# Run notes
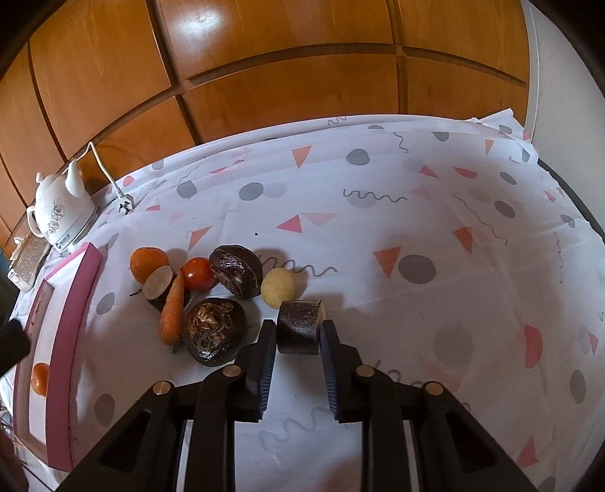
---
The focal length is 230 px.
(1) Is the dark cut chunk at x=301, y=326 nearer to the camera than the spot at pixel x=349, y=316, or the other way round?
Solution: the dark cut chunk at x=301, y=326
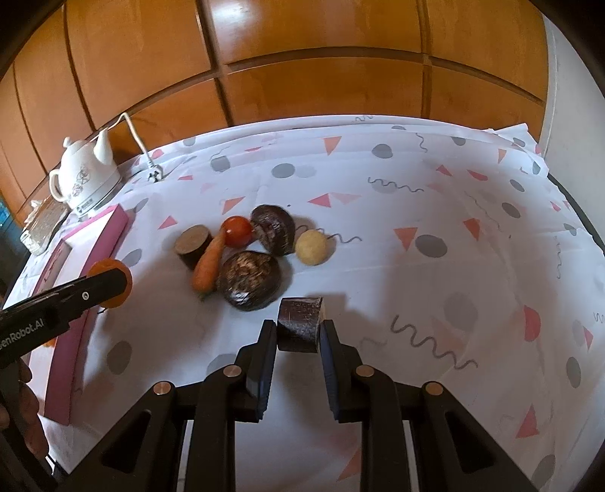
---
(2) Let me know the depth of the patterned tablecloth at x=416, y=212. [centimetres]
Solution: approx. 20.9 cm
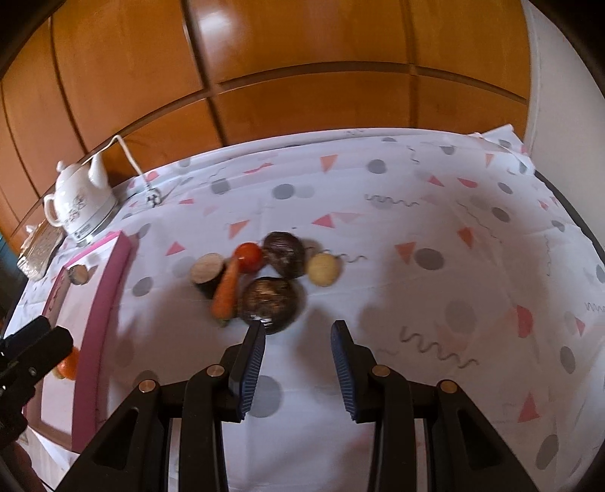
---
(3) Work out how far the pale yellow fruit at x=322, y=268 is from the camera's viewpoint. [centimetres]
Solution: approx. 18.7 cm
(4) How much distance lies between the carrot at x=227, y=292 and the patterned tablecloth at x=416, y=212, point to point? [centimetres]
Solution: approx. 22.2 cm
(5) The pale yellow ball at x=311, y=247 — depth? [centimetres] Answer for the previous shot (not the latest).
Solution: approx. 17.2 cm
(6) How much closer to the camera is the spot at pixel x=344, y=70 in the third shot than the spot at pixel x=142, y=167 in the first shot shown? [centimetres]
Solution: 7.9 cm
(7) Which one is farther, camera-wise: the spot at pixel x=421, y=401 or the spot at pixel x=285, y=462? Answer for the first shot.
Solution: the spot at pixel x=285, y=462
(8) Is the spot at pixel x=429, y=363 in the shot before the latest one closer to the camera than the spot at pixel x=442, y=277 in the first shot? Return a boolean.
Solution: true
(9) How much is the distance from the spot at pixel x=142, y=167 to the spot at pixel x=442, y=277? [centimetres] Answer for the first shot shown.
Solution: approx. 54.1 cm
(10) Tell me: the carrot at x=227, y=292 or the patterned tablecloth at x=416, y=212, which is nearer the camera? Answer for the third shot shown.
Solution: the carrot
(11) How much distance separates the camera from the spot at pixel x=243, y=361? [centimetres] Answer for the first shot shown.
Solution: approx. 8.3 cm
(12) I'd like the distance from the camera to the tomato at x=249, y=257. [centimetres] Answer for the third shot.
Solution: approx. 20.6 cm
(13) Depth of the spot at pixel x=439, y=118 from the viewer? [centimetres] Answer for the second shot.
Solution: approx. 33.2 cm
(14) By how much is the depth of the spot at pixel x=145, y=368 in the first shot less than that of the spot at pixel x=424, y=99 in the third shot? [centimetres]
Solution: 18.3 cm
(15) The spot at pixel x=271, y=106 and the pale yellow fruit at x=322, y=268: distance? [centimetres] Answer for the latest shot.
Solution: approx. 34.7 cm
